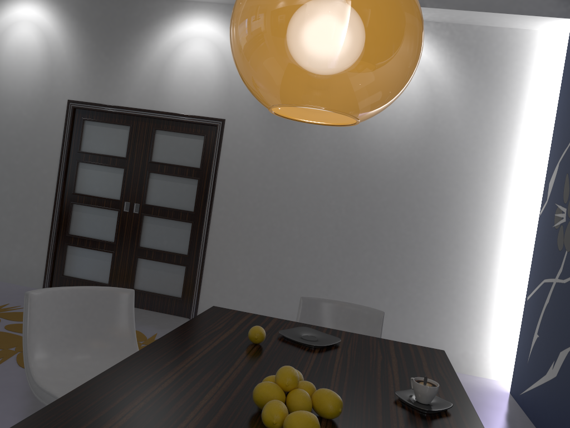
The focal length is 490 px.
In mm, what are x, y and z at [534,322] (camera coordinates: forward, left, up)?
(3915, -1976, -859)

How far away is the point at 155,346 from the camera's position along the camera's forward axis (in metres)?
1.74

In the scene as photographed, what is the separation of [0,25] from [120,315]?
4548 millimetres

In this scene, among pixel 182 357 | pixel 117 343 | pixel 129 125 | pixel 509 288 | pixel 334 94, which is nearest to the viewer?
pixel 334 94

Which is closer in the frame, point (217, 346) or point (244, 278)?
point (217, 346)

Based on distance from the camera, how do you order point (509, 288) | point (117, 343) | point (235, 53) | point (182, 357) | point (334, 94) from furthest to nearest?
point (509, 288) > point (117, 343) > point (182, 357) > point (235, 53) > point (334, 94)

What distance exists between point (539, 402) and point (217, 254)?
305 cm

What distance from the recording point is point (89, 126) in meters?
5.27

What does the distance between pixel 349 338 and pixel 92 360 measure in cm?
119

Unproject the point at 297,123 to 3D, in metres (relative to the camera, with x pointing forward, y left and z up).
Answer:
(4.84, -0.12, 0.88)

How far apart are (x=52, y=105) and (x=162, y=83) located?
50.0 inches

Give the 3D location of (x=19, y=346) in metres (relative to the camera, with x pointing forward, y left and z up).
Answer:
(3.62, 1.94, -0.97)

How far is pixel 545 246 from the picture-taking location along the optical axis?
3929 millimetres

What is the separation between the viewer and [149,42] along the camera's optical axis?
5.10 metres

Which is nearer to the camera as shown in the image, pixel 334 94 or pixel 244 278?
pixel 334 94

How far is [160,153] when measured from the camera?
513cm

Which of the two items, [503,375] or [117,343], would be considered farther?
[503,375]

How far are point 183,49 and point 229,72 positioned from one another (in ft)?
1.78

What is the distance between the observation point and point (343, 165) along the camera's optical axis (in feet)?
15.6

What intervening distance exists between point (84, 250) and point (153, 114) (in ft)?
5.36

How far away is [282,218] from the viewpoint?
4871 millimetres

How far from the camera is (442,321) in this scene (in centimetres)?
461

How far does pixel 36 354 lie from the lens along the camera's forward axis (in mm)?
2102
